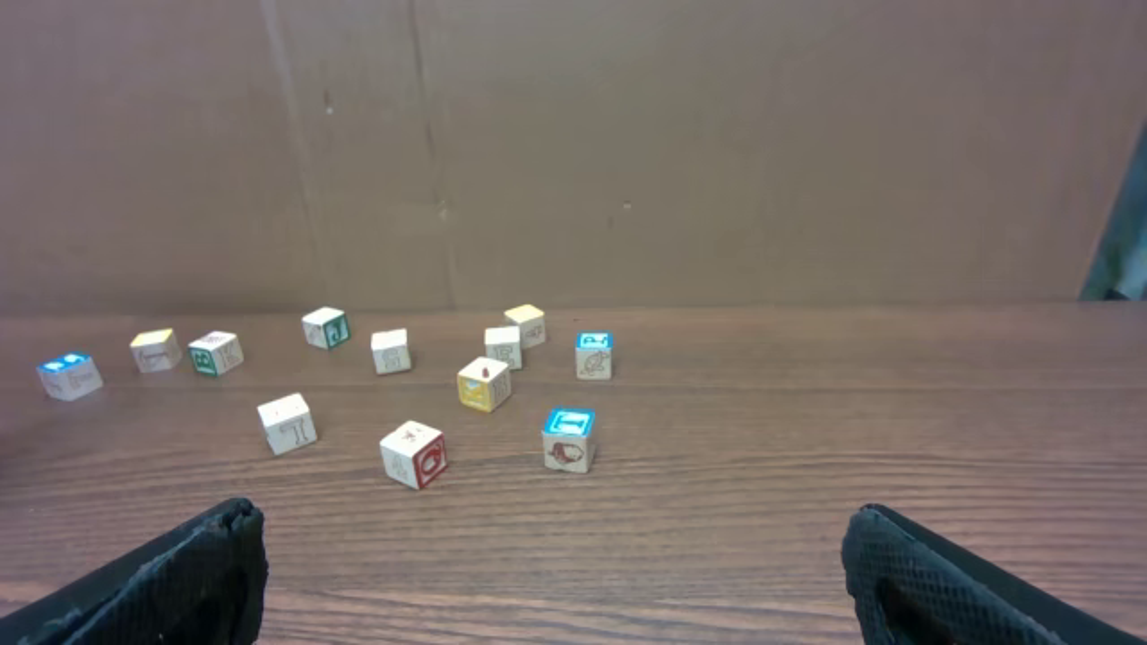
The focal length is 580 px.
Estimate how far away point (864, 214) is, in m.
0.580
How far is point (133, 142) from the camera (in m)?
0.613
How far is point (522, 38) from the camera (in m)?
0.534
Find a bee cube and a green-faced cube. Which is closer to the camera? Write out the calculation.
Bee cube: at (567, 432), depth ≈ 38.4 cm
Green-faced cube: at (325, 323), depth ≈ 56.7 cm
Comparison: 38.4 < 56.7
Closer: bee cube
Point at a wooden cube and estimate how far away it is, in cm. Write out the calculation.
Pixel: (413, 448)
Edge pixels: (387, 474), (441, 435)
Size in the image = √((441 - 387)² + (474 - 435)²) = 67 px
True size ≈ 4.6 cm
Depth = focal length × true size / size in the image = 580 × 4.6 / 67 = 39.8 cm
